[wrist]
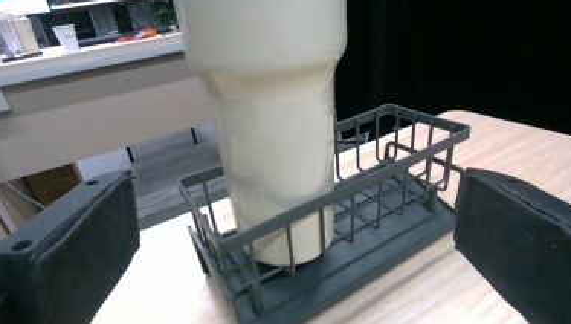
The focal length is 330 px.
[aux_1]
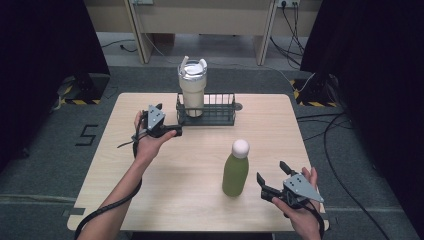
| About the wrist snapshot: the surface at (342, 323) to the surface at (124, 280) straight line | 0.20 m |
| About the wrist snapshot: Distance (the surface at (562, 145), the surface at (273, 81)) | 0.45 m |
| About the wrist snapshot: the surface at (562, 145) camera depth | 0.44 m |
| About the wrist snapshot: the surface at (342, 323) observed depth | 0.25 m |
